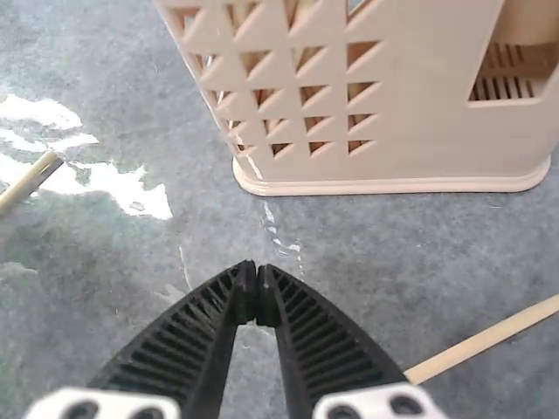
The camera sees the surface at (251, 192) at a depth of 0.193 metres.
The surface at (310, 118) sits 0.140 metres from the camera.
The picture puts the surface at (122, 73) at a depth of 0.249 metres.
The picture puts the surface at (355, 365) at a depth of 0.085 metres.
